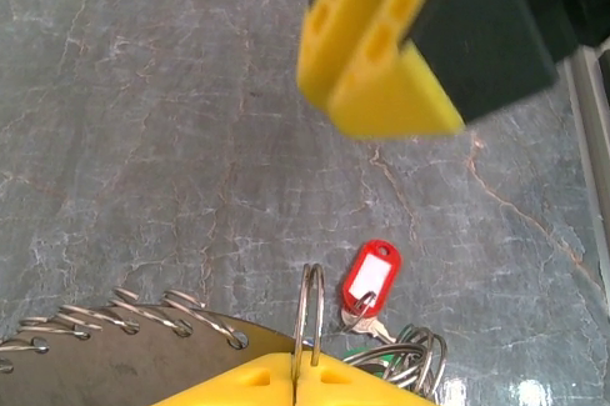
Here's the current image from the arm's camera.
How far forward of the tool tip is the red plastic tag, along the tool axis?
I'd say 13.8 cm.

Left or right of the claw is the red plastic tag?
Easy: right.

